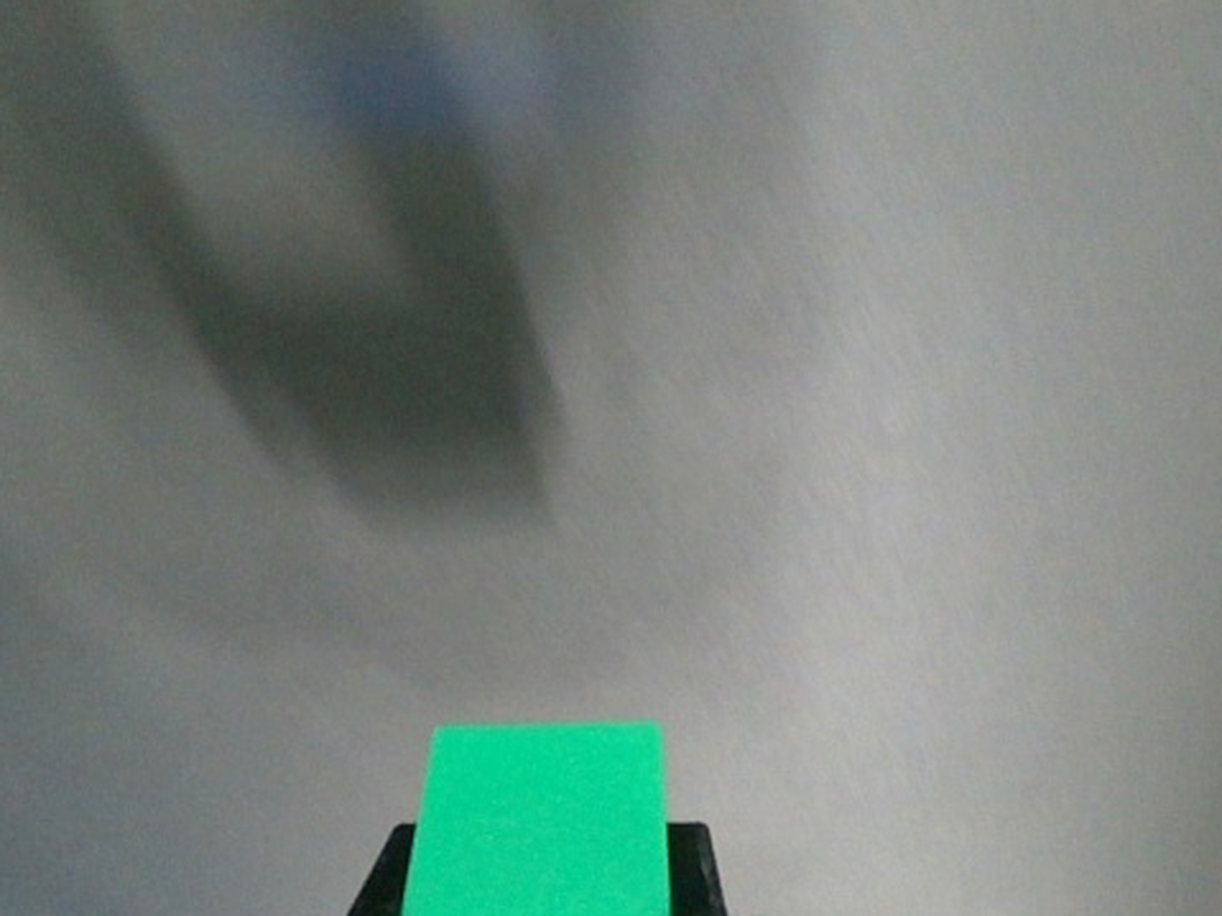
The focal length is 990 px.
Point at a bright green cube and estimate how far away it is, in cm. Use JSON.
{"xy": [537, 896], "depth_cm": 12.8}
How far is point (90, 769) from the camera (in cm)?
24.3
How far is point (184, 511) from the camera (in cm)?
19.1
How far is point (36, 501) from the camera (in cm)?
18.8
